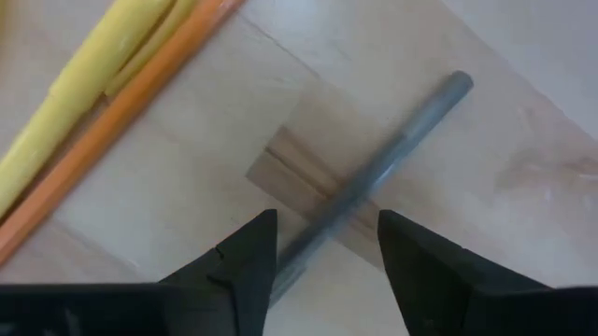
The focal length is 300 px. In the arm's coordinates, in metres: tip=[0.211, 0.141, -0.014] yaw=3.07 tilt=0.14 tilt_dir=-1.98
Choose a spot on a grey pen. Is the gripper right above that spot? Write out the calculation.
Grey pen: pixel (383, 168)
Where the gripper would land: (328, 219)
Error right in the image ≈ 0.020 m
Error up in the image ≈ 0.019 m
Image right, in the arm's axes = (cos(yaw), sin(yaw)) = (cos(3.07), sin(3.07)) = (-0.997, 0.072)
Image up, in the arm's axes = (-sin(yaw), cos(yaw)) = (-0.072, -0.997)
Move = error right × image right + error up × image up = 0.020 × (-0.997, 0.072) + 0.019 × (-0.072, -0.997) = (-0.021, -0.018) m
New position = tip + move = (0.211, 0.141) + (-0.021, -0.018) = (0.190, 0.123) m
Distance to move = √((-0.021)² + (-0.018)²) = 0.028 m
Lined up (within 0.02 m)? 0.028 ≥ 0.02, so no
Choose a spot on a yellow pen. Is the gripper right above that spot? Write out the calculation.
Yellow pen: pixel (84, 65)
Where the gripper would land: (328, 219)
Error right in the image ≈ -0.079 m
Error up in the image ≈ 0.053 m
Image right, in the arm's axes = (cos(yaw), sin(yaw)) = (cos(3.07), sin(3.07)) = (-0.997, 0.072)
Image up, in the arm's axes = (-sin(yaw), cos(yaw)) = (-0.072, -0.997)
Move = error right × image right + error up × image up = -0.079 × (-0.997, 0.072) + 0.053 × (-0.072, -0.997) = (0.075, -0.059) m
New position = tip + move = (0.211, 0.141) + (0.075, -0.059) = (0.286, 0.082) m
Distance to move = √(0.075² + (-0.059)²) = 0.095 m
Lined up (within 0.02 m)? 0.095 ≥ 0.02, so no
